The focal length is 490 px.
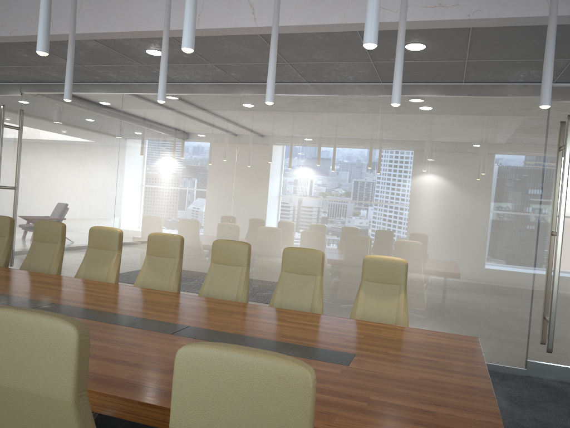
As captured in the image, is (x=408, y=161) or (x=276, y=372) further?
(x=408, y=161)

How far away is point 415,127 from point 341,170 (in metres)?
1.10

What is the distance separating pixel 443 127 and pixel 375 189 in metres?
1.15

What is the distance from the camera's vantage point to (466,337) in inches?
154

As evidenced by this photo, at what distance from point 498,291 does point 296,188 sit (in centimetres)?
289

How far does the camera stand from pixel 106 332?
327cm

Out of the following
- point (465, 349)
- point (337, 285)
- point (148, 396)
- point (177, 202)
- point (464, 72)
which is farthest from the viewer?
point (177, 202)

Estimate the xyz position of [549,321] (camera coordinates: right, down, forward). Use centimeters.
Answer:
(305, 124, 569)

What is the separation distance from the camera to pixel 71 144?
800 cm

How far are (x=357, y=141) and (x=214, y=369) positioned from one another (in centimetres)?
545

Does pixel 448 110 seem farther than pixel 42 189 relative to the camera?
No

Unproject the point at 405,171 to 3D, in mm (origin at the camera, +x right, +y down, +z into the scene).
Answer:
(1557, -550, 6380)

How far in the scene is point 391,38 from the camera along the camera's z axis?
15.6 ft

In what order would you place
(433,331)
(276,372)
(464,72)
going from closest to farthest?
(276,372)
(433,331)
(464,72)

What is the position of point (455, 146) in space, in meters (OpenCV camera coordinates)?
(2.14, -0.85, 6.19)

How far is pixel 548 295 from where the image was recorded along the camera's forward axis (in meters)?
5.90

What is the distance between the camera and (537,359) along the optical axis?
19.5 ft

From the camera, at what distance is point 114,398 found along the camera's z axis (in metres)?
2.28

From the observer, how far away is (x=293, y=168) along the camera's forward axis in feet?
22.5

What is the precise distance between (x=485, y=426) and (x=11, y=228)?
588cm

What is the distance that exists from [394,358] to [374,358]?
14 cm

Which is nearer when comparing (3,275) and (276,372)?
(276,372)

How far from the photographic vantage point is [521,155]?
5.96 meters
